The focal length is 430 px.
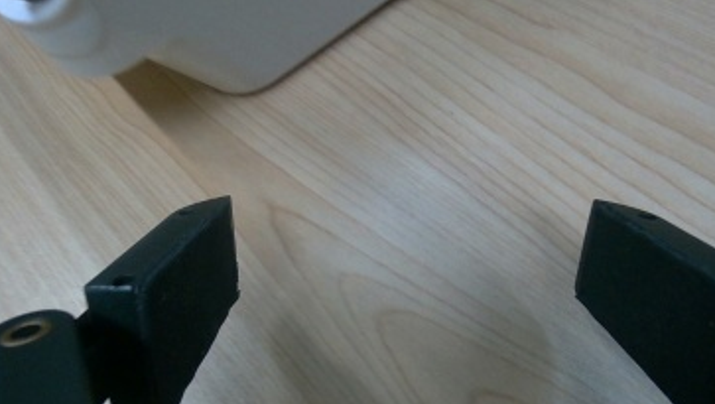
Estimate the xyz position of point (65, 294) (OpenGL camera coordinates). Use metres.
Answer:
(-0.081, -0.026, -0.120)

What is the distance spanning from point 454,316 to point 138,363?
0.254ft

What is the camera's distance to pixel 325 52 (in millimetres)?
166

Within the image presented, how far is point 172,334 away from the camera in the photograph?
0.216 feet

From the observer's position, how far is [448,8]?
0.576ft

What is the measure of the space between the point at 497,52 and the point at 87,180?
151mm

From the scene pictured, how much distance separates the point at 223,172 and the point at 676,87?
16.0 cm

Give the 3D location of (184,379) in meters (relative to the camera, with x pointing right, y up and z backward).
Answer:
(-0.028, -0.029, -0.070)

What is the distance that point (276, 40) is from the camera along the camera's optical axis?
143 mm

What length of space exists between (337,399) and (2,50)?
19.0 cm

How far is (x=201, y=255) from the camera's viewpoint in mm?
75

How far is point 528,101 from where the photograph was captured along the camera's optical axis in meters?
0.149

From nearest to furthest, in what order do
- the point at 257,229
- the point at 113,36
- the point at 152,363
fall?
the point at 152,363, the point at 113,36, the point at 257,229

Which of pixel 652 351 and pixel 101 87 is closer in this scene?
pixel 652 351

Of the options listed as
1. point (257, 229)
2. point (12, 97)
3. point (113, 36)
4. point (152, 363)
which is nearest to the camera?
point (152, 363)

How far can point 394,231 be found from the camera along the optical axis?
127mm

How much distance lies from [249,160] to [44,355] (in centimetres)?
9.5

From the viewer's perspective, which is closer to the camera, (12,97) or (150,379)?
(150,379)

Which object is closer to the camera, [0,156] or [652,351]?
[652,351]

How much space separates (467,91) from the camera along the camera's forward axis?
15.2 cm

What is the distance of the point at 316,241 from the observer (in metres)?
0.126

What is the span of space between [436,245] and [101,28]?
0.101 m

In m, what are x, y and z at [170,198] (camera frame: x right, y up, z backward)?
(-0.059, 0.001, -0.135)
